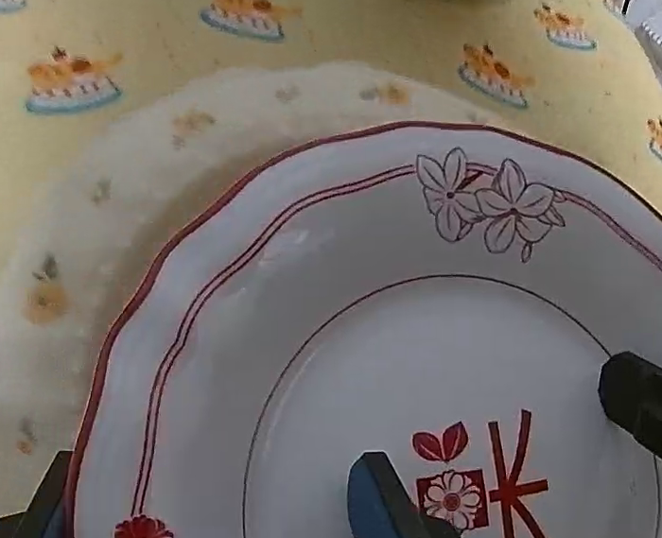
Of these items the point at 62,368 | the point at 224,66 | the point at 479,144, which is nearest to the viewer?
the point at 62,368

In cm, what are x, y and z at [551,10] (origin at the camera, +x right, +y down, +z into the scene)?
(13.3, -14.8, 29.7)

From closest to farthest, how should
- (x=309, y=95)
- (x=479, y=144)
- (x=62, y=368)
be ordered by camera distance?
(x=62, y=368) → (x=479, y=144) → (x=309, y=95)

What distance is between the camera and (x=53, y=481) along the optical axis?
0.09 metres

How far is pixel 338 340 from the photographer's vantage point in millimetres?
133

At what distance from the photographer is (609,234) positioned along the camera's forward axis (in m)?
0.14

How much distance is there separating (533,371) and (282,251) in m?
0.07

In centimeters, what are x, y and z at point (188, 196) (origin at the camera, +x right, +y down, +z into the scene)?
(-3.6, -1.9, 14.4)

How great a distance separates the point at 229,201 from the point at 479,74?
179 mm

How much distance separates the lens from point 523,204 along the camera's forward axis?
145 mm

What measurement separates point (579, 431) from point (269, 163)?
0.341ft

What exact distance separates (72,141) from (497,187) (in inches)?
5.68

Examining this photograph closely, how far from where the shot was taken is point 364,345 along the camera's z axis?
0.444ft

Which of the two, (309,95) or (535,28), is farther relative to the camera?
(535,28)

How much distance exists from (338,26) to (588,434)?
0.632 ft

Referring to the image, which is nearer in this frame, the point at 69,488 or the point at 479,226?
the point at 69,488

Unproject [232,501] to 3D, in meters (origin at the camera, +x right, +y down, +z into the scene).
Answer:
(-0.019, 0.047, 0.111)

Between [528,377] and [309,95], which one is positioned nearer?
[528,377]

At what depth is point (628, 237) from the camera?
5.68 inches

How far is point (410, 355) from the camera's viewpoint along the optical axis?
138 millimetres

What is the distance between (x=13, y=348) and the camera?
119 millimetres

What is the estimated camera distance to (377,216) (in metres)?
0.14

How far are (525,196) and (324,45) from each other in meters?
0.13
